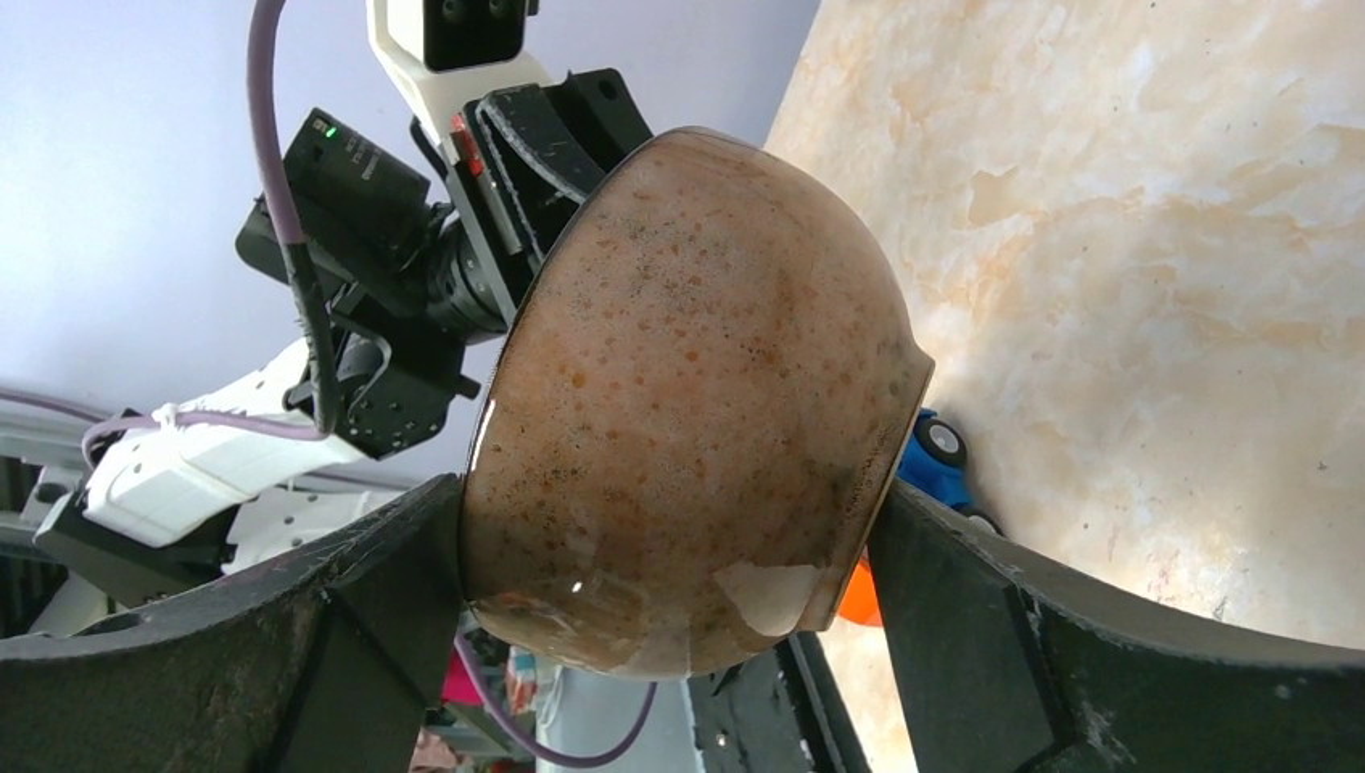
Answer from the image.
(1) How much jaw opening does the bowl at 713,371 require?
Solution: Around 7.1 cm.
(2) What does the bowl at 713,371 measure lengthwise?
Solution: Around 10.1 cm.
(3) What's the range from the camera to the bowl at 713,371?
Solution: Around 11.0 cm.
